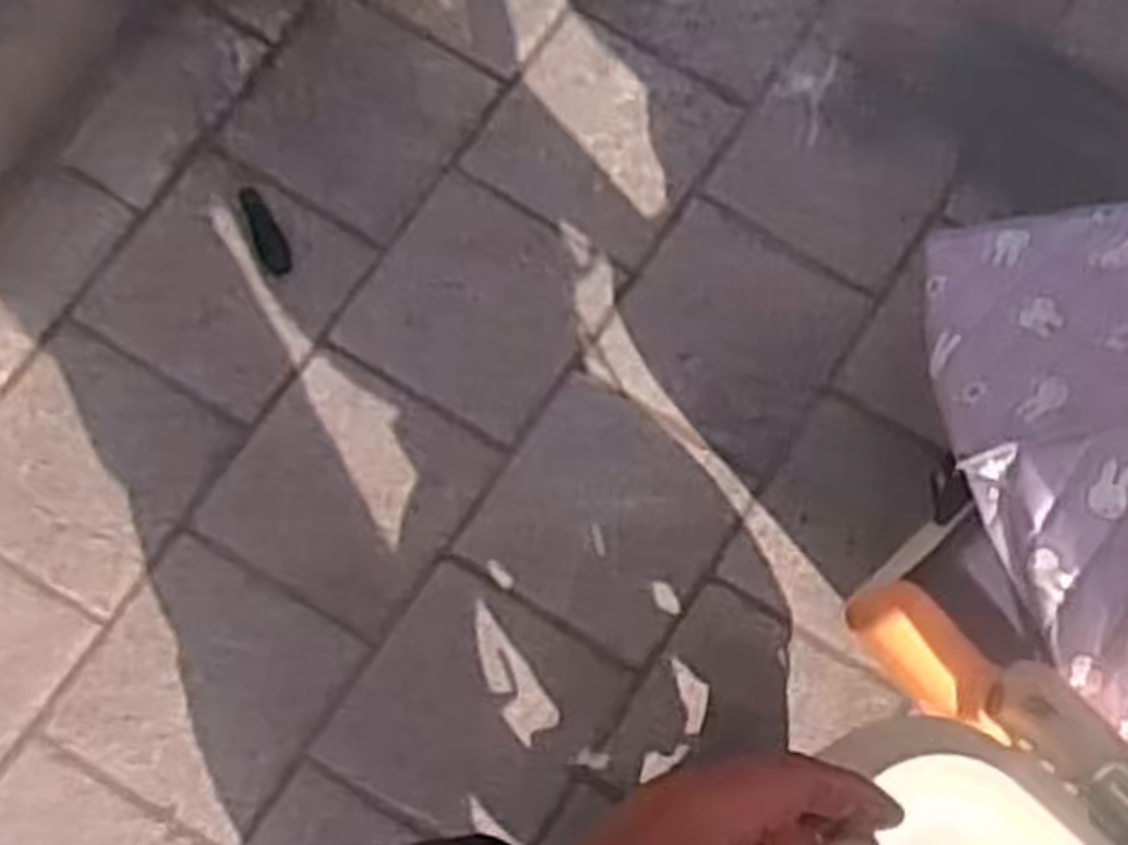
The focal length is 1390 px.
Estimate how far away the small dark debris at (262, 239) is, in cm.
159.1
